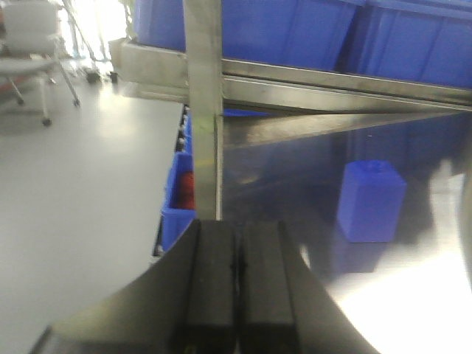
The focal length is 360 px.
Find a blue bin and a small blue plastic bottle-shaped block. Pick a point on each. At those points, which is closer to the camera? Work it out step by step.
Blue bin: at (302, 33), depth: about 77.1 cm
Small blue plastic bottle-shaped block: at (372, 189), depth: about 33.5 cm
Comparison: 33.5 < 77.1
Answer: small blue plastic bottle-shaped block
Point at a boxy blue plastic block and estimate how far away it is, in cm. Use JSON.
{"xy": [175, 219], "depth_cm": 94.7}
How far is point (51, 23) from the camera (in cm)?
279.2
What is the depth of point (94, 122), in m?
2.661
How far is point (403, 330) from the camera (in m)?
0.273
